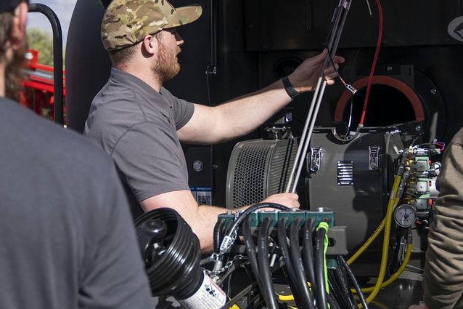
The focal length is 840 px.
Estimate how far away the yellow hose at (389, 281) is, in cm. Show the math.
Opposite edges: (411, 251), (365, 299)
Physical size: about 25.1 cm
Apparent size = sqrt((411 - 365)^2 + (299 - 251)^2) = 66 px
Depth = focal length * physical size / apparent size = 840 * 25.1 / 66 = 319.5 cm
